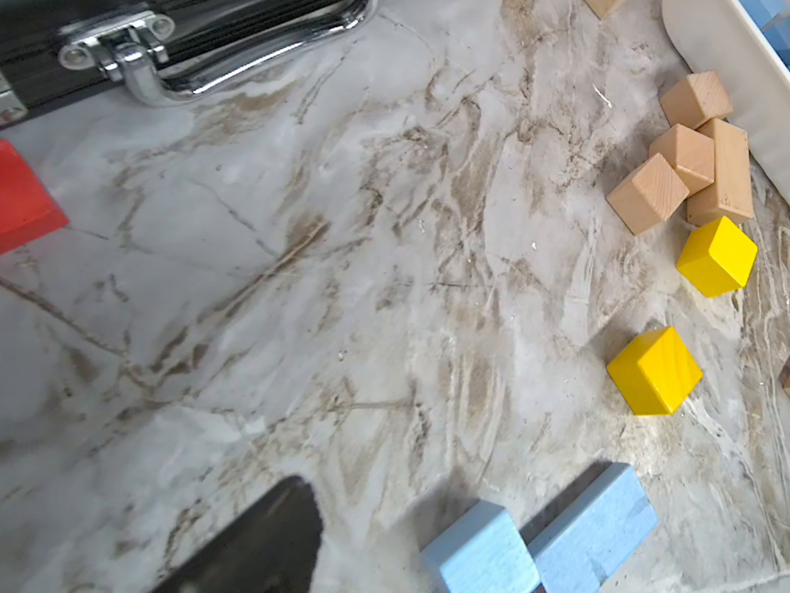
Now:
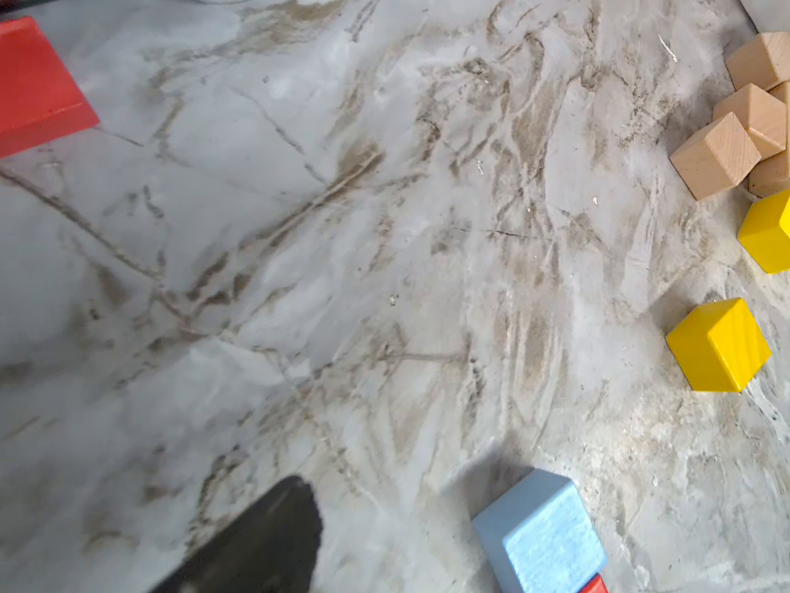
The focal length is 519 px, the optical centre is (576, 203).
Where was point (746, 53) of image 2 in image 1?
[677, 93]
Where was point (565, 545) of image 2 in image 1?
[500, 569]
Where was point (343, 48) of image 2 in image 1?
[289, 132]
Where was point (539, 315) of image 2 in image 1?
[482, 357]
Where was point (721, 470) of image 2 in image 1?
[666, 488]
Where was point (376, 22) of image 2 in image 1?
[319, 104]
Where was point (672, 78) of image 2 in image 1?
[607, 123]
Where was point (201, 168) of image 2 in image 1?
[161, 253]
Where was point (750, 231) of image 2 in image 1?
[687, 260]
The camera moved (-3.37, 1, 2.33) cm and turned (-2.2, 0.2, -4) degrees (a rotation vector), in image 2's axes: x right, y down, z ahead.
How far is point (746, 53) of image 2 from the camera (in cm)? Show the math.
Match in image 1: (677, 93)
Lens distortion: small, but non-square pixels can throw off triangulation
Depth: about 31.6 cm
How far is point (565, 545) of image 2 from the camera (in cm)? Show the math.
Match in image 1: (500, 569)
Lens distortion: small, but non-square pixels can throw off triangulation
Depth: about 17.2 cm
